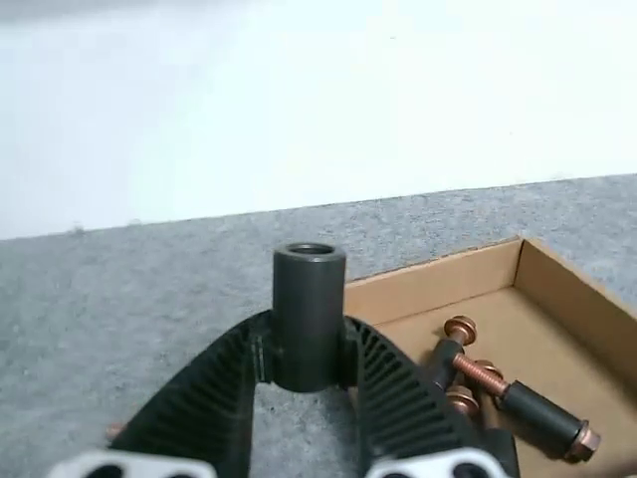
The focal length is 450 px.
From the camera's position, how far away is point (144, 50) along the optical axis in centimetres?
39.2

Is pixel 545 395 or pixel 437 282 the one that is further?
pixel 437 282

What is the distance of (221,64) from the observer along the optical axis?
400 mm

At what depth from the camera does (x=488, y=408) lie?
230mm

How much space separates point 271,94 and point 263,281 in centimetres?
17.5

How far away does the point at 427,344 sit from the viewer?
285mm

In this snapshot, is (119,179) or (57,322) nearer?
(57,322)

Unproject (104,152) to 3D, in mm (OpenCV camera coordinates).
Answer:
(-219, -84, 435)

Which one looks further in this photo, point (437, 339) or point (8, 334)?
point (8, 334)

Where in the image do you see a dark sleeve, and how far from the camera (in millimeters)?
(308, 314), 112 millimeters

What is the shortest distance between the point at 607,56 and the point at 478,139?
0.435 ft

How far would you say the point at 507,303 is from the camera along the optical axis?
0.310 metres

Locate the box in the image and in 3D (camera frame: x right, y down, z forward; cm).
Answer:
(428, 283), at (6.6, 2.9, 30.1)

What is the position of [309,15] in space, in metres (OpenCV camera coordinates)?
(-0.018, -0.191, 0.384)

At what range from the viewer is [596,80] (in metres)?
0.422

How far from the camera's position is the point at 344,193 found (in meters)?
0.467

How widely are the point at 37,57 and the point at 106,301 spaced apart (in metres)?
0.224

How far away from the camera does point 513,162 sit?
1.511 feet

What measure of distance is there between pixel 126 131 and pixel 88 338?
201 mm
